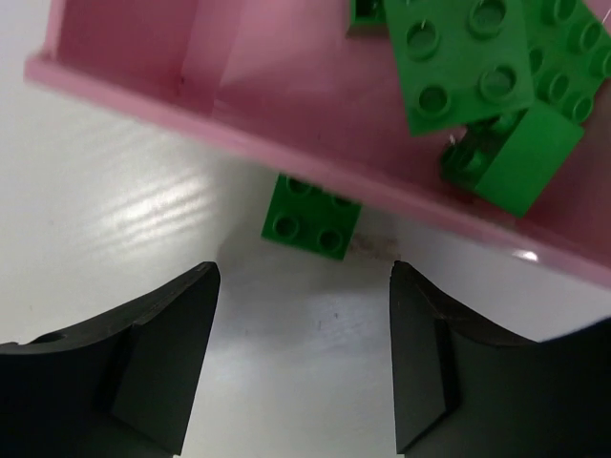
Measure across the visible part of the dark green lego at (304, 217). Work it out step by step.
Physical size ≈ 3.1 cm
Endpoints: (269, 205), (352, 233)
Size in the image = sqrt((352 - 269)^2 + (233 - 205)^2) = 88 px
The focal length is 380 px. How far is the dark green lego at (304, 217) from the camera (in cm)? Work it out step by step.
Distance from the camera = focal length * physical size / size in the image = 380 * 3.1 / 88 = 13.4 cm
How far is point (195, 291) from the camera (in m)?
0.128
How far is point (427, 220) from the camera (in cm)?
7.4
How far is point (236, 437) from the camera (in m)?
0.179
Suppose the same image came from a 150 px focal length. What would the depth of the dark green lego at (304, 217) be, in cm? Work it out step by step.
Distance from the camera = focal length * physical size / size in the image = 150 * 3.1 / 88 = 5.3 cm
